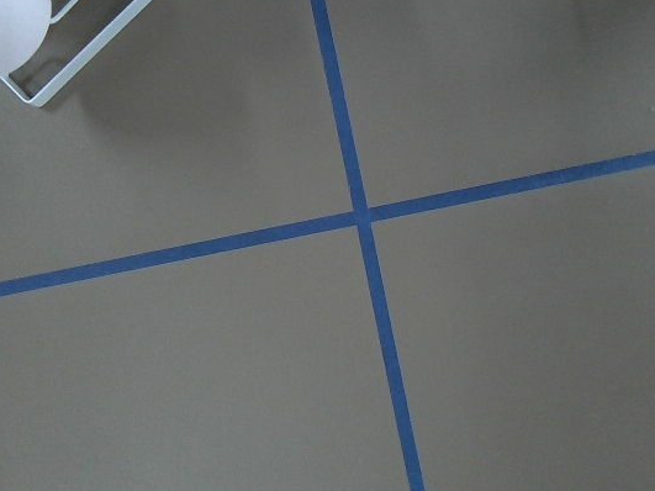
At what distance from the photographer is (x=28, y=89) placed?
38.7 centimetres

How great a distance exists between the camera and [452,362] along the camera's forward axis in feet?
1.274

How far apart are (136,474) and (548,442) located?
0.281 m

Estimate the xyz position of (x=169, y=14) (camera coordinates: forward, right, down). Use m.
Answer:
(0.386, -0.107, -0.157)

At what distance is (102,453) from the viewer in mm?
399

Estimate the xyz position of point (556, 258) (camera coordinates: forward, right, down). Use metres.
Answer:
(0.383, 0.153, 0.009)

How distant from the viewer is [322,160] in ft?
1.267

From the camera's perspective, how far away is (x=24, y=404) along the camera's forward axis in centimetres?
39.9

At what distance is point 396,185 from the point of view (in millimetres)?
385

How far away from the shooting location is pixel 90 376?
39.7 centimetres

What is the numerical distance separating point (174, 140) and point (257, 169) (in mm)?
60

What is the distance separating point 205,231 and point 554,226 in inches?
9.24

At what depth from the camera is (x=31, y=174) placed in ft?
1.290

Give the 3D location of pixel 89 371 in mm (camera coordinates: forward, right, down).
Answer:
(397, -163, 87)

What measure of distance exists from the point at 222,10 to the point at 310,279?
19.1cm

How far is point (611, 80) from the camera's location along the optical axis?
14.86 inches

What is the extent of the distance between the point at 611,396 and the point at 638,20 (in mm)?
252

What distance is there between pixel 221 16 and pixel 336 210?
15.2 centimetres
